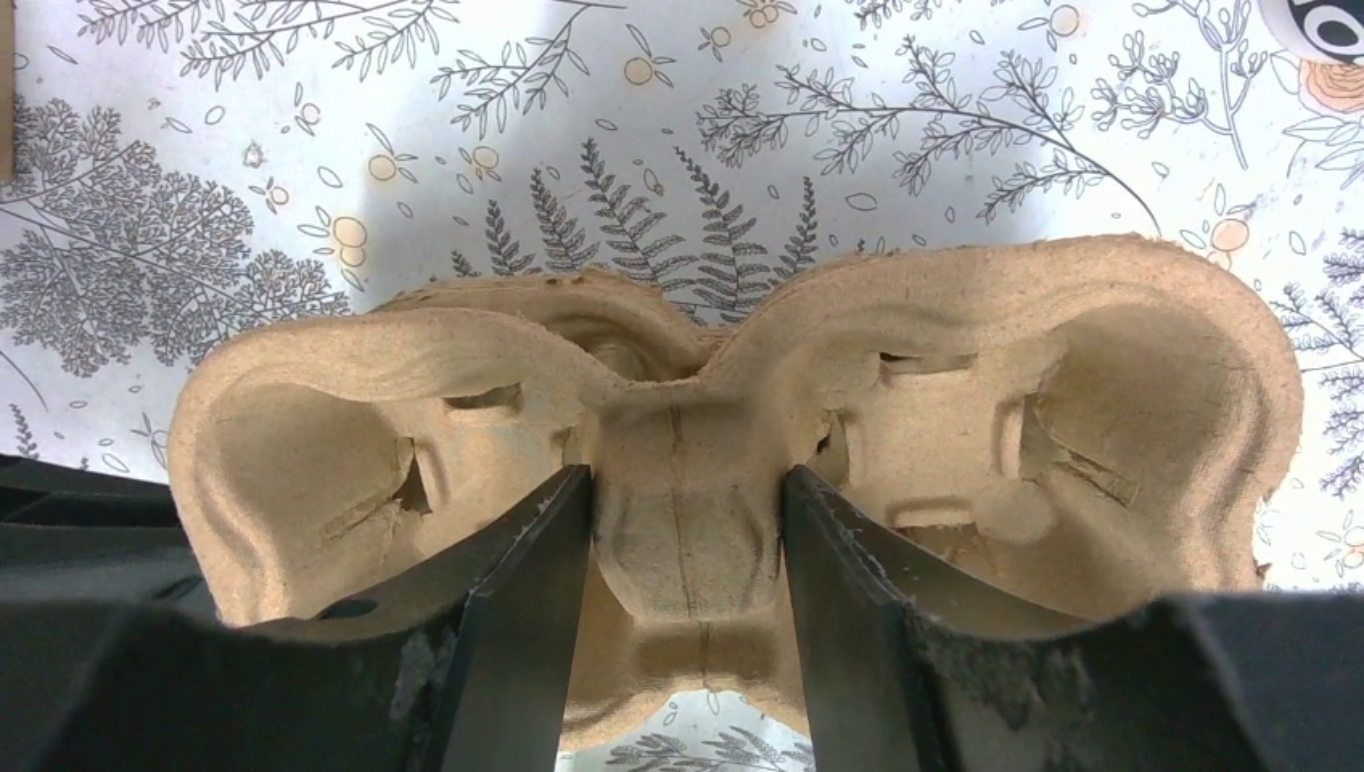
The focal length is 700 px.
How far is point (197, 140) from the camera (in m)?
0.221
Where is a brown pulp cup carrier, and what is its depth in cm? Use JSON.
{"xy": [1039, 393], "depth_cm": 15.1}
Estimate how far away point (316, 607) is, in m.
0.156
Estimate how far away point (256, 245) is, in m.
0.230
